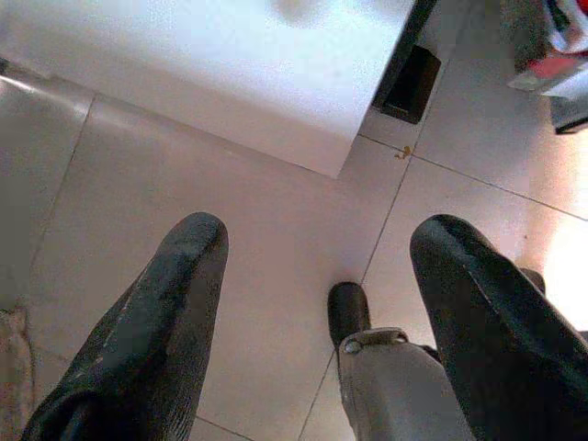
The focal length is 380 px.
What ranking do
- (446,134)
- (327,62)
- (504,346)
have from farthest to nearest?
(446,134)
(327,62)
(504,346)

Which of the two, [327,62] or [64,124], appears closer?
[327,62]

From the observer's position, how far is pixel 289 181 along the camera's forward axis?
643mm

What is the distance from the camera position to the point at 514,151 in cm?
62.4

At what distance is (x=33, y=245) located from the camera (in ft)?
2.223

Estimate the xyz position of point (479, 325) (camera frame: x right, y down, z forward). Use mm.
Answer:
(35, 20, 71)

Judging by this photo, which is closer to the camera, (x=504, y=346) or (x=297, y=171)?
(x=504, y=346)

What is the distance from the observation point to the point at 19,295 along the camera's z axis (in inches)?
26.65

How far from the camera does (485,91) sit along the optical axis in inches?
24.75

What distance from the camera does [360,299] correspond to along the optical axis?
24.38 inches

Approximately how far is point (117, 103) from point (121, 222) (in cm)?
21.3

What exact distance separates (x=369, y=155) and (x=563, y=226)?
34.3cm

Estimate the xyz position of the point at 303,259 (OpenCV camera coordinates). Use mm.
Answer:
(12, 69, 642)

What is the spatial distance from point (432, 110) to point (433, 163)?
0.090 m

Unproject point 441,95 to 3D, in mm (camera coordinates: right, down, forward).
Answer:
(245, -209, 632)

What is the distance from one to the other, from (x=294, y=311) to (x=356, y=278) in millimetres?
119

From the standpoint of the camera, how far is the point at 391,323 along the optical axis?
2.077 feet

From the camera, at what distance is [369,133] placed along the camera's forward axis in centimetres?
63.8

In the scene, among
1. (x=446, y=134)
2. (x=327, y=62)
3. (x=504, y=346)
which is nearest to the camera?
(x=504, y=346)

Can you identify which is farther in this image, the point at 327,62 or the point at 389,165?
the point at 389,165

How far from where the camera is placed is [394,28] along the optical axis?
145 millimetres

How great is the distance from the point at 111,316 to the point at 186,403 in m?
0.023

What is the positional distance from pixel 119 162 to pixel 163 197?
0.103 m
